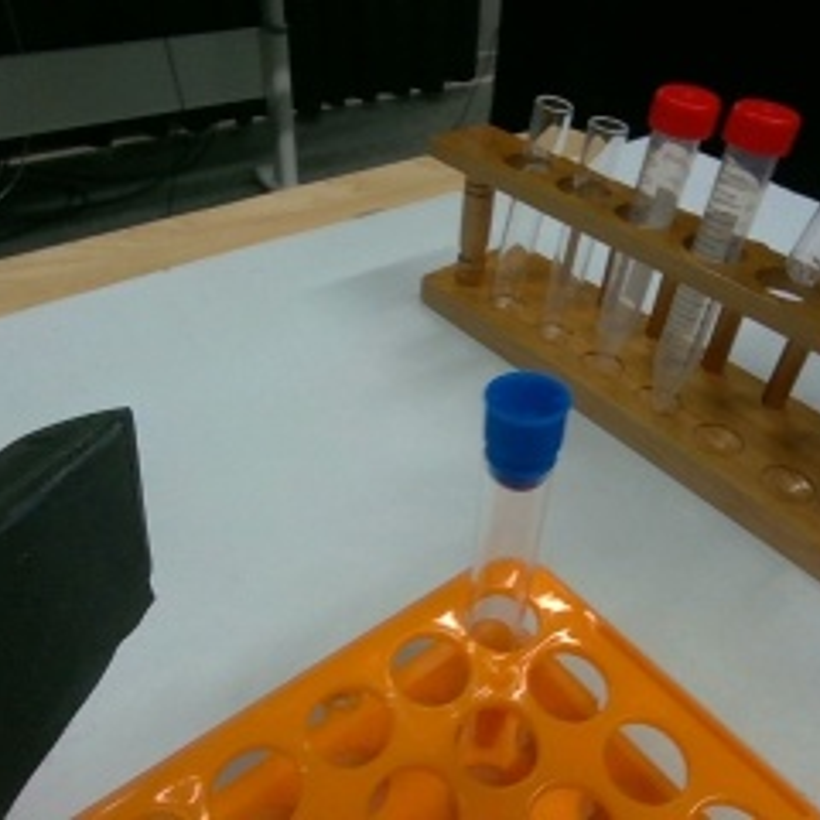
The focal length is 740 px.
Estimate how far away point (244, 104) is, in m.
2.16
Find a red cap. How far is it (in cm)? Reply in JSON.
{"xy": [685, 104], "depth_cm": 23.7}
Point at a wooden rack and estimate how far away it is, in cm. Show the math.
Location: (780, 462)
Endpoints: (652, 459), (749, 244)
Size in pixels = sqrt((749 - 652)**2 + (459 - 244)**2) = 236 px
Actual size ~ 8.8 cm
Distance = focal length * actual size / size in pixels = 740 * 8.8 / 236 = 27.6 cm
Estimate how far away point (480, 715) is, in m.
0.16
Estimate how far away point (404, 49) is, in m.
2.39
